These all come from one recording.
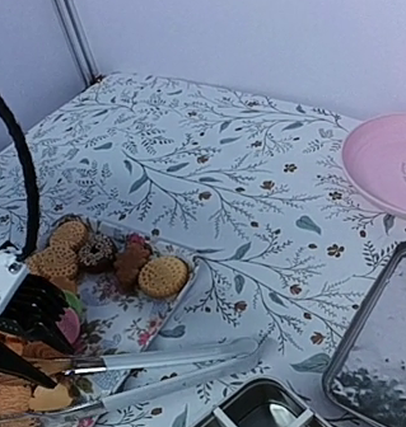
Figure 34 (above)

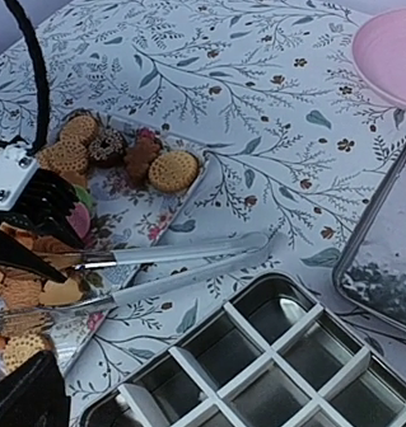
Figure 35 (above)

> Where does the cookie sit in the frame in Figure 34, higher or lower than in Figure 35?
lower
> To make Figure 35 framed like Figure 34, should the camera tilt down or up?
up
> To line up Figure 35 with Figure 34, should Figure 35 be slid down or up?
down
